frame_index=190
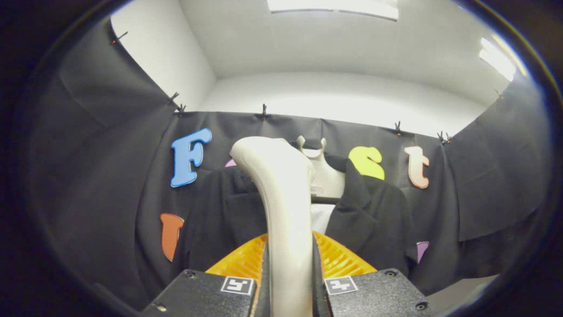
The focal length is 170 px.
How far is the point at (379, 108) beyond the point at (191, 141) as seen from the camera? 0.515 metres
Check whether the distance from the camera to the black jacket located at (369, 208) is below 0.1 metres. no
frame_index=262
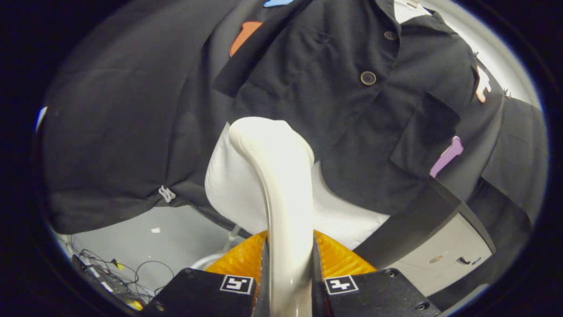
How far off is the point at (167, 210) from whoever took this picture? 1.016 metres
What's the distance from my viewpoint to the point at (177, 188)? 1.109 metres
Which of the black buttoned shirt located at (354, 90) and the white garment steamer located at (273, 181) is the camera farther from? the black buttoned shirt
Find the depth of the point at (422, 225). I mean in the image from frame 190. 0.582 metres
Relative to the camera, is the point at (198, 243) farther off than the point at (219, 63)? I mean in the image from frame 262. yes
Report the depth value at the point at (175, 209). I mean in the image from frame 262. 1.069 metres
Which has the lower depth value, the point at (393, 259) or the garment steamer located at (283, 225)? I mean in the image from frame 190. the garment steamer located at (283, 225)
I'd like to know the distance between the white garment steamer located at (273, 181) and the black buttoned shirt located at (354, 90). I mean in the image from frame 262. 0.183 metres
